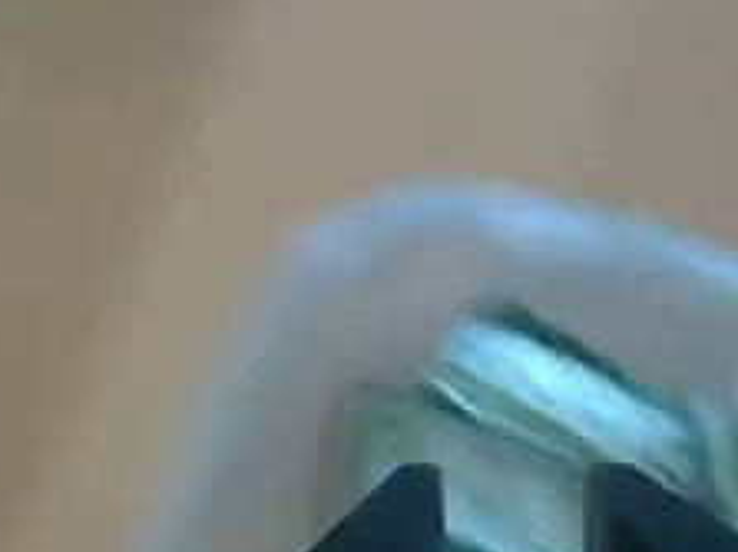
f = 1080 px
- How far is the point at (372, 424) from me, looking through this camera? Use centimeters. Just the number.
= 18.9
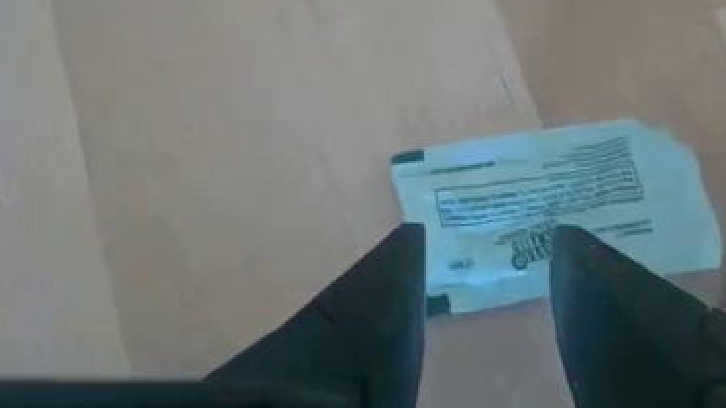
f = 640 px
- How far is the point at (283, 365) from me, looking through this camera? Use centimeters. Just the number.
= 6.3
